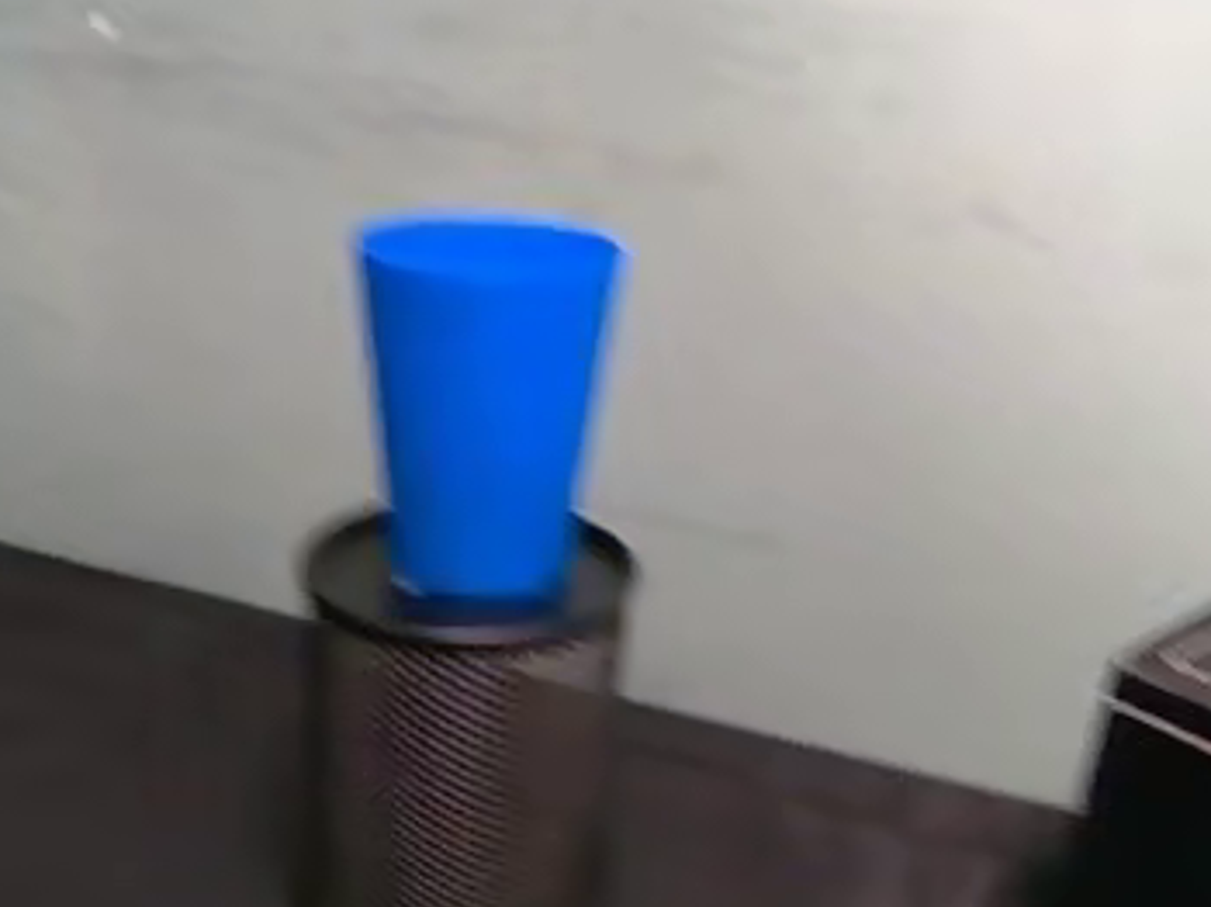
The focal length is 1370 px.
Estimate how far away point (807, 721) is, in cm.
74.4
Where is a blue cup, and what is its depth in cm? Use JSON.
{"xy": [489, 309], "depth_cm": 28.2}
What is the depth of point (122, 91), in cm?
77.9
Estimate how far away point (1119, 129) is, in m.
0.579
